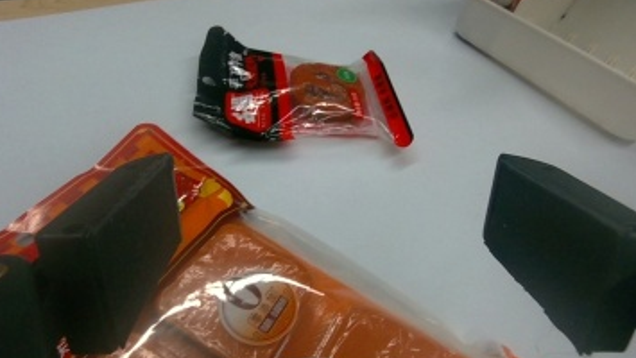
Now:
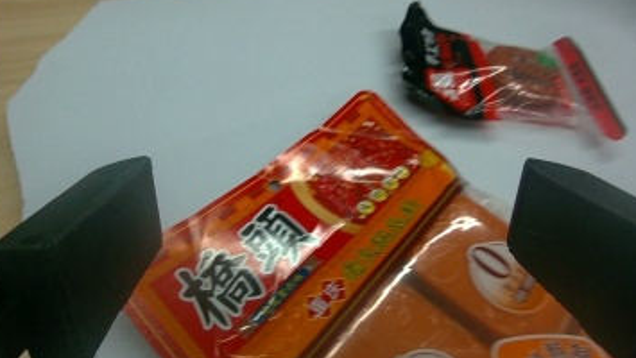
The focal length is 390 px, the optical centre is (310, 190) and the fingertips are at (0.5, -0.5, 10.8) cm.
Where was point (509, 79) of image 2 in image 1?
[307, 97]
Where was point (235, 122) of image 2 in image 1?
out of view
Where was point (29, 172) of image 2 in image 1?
out of view
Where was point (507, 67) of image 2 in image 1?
[308, 85]
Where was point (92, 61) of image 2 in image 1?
out of view
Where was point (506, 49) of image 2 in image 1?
[309, 66]
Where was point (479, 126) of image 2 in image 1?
[280, 145]
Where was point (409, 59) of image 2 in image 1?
[205, 86]
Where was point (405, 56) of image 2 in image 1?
[201, 83]
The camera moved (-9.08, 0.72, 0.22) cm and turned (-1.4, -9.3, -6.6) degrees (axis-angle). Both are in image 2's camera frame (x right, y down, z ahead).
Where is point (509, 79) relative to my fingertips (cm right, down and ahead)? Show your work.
Match in image 1: (307, 97)
Lens distortion: small
With the camera's turn undone = (307, 97) rotated by (1.4, 9.3, 6.6) degrees = (382, 89)
Disparity in x = 382 − 509 = -127 px
Pixels from centre = 382 − 310 = 72 px
Depth = (focal length × move right − pixels from centre × move ahead) ÷ disparity = (390 × (-9.08) − 72 × 0.22) ÷ (-127) = (-3541.2 − 15.84) ÷ (-127) = -3557.04 ÷ (-127) = 28.0 cm
Right of the camera = (x − centre x) × depth ÷ focal length = (509 − 310) × 28.0 ÷ 390 = 14.3 cm
Down from the camera = (y − centre y) × depth ÷ focal length = (79 − 190) × 28.0 ÷ 390 = -8.0 cm
From the fingertips = (right, down, depth) − fingertips = (14.3, -8.0, 28.0) − (0.5, -0.5, 10.8) = (13.8, -7.5, 17.2) cm
Between the fingers? no
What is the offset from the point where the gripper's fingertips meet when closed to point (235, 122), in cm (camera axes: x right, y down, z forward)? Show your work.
Match in image 1: out of view, so can't triangulate
Estimated depth ≈ 24.3 cm
Right of the camera = (x − centre x) × depth ÷ focal length = (235 − 310) × 24.3 ÷ 390 = -4.7 cm
Down from the camera = (y − centre y) × depth ÷ focal length = (122 − 190) × 24.3 ÷ 390 = -4.2 cm
From the fingertips = (right, down, depth) − fingertips = (-4.7, -4.2, 24.3) − (0.5, -0.5, 10.8) = (-5.2, -3.7, 13.5) cm
Between the fingers? no
